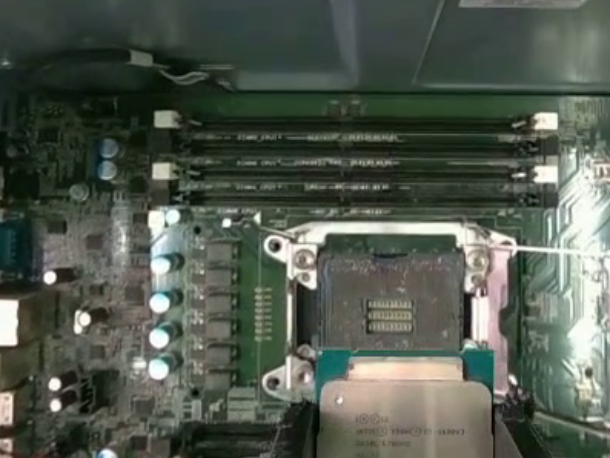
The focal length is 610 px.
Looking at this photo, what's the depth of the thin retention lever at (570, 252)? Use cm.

24.3 cm.

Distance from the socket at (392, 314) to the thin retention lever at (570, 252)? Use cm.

7.8 cm.

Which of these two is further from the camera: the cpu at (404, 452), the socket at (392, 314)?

The socket.

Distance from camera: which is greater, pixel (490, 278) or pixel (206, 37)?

Pixel (490, 278).

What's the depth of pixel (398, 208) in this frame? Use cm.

24.8 cm.

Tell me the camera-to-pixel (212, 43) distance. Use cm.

19.4 cm.

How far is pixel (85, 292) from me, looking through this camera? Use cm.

26.5 cm.

